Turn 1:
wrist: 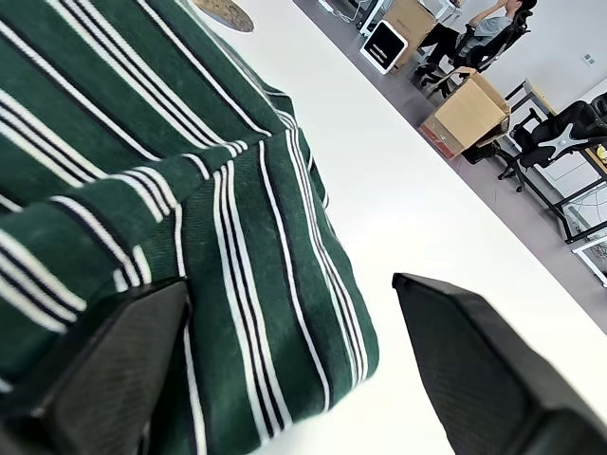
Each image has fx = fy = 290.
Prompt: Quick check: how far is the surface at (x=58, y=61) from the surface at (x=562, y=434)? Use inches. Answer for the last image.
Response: 6.8 in

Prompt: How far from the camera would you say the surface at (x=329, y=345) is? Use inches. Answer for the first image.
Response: 4.3 in

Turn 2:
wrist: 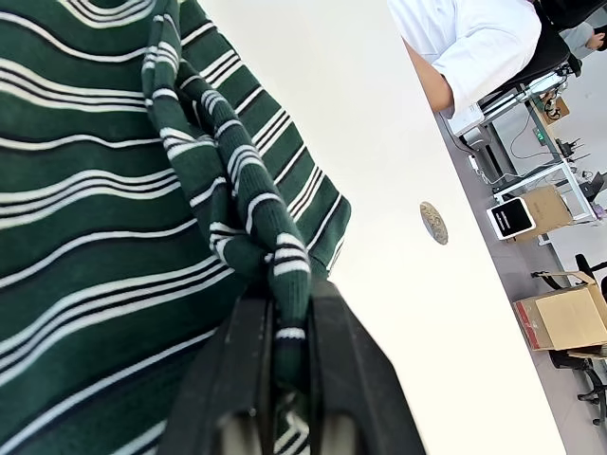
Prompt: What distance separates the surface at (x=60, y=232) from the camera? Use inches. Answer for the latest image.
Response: 3.8 in

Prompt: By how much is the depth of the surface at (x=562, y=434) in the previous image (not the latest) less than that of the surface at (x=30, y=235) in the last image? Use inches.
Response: 1.9 in

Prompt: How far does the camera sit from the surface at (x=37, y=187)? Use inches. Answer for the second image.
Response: 3.9 in

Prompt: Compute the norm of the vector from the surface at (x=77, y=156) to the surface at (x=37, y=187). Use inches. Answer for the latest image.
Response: 0.7 in

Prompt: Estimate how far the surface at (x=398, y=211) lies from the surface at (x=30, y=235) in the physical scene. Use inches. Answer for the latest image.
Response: 10.3 in

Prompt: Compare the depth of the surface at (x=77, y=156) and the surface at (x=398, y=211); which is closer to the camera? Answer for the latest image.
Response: the surface at (x=77, y=156)

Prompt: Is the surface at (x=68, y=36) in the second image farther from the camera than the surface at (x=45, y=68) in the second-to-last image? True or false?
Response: true

